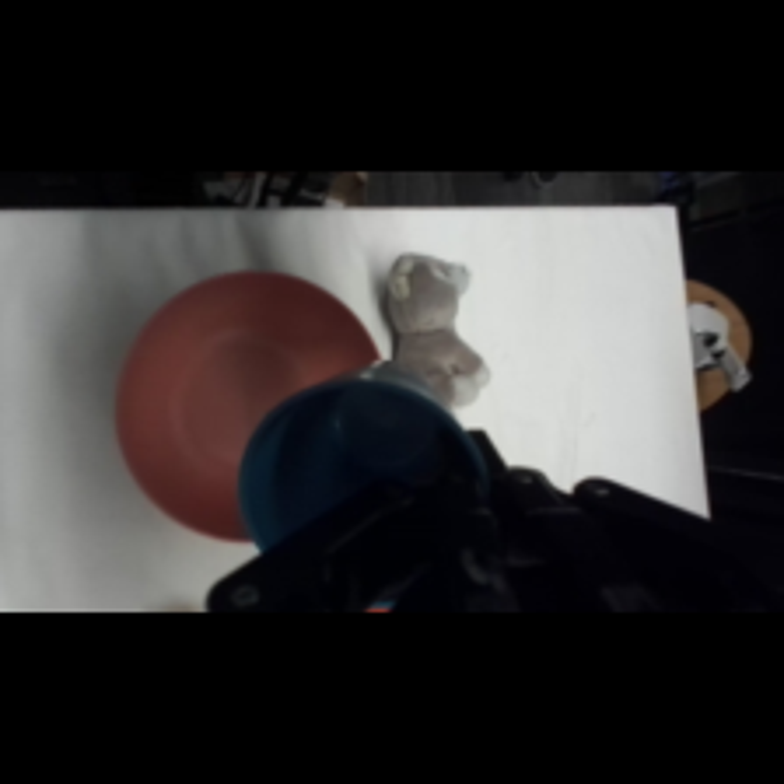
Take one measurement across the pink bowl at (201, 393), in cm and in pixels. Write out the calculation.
Actual size: about 16.6 cm
Opposite edges: (150, 498), (303, 280)
Size in the image = sqrt((303 - 150)^2 + (498 - 280)^2) = 266 px
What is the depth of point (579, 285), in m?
0.495
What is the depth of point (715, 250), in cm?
169.5
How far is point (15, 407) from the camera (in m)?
0.264
